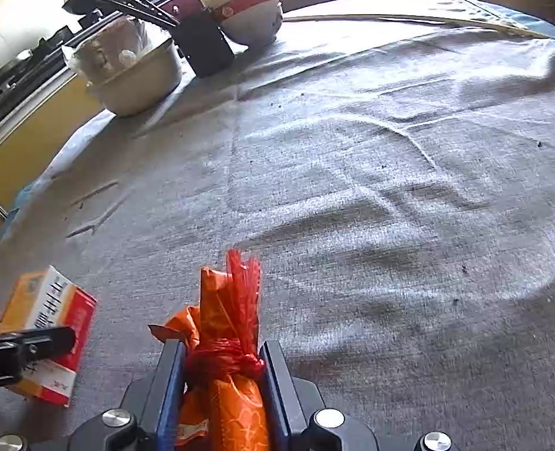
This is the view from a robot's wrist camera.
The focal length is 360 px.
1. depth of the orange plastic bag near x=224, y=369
9.4 centimeters
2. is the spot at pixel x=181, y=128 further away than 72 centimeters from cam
no
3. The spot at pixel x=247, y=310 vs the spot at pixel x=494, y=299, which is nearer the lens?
the spot at pixel x=247, y=310
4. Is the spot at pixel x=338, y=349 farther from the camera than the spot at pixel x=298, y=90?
no
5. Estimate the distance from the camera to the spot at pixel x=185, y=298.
22.3 centimeters
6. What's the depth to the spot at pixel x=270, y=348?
11.0 centimeters
